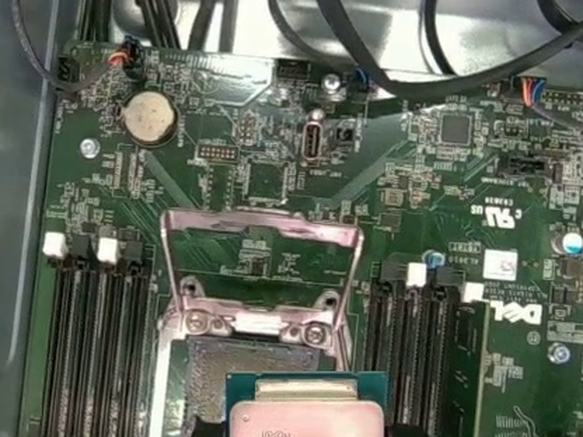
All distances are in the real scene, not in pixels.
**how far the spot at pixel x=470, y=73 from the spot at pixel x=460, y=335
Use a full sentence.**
The distance of the spot at pixel x=470, y=73 from the spot at pixel x=460, y=335 is about 11.3cm.

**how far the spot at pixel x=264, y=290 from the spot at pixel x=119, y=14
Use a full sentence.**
The distance of the spot at pixel x=264, y=290 from the spot at pixel x=119, y=14 is about 13.7cm.

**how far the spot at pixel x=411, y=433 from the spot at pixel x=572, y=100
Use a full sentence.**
The distance of the spot at pixel x=411, y=433 from the spot at pixel x=572, y=100 is about 15.9cm.

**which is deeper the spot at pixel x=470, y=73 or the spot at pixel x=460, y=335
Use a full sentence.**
Of the spot at pixel x=470, y=73 and the spot at pixel x=460, y=335, the one sitting further away is the spot at pixel x=470, y=73.

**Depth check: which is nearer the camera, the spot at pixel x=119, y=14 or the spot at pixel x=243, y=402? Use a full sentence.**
Between the spot at pixel x=243, y=402 and the spot at pixel x=119, y=14, the nearer to the camera turns out to be the spot at pixel x=243, y=402.

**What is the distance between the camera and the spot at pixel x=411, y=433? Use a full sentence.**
From the lens, the spot at pixel x=411, y=433 is about 14.2cm away.

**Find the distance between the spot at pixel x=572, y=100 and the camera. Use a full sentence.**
The spot at pixel x=572, y=100 lies at roughly 22.9cm from the camera.

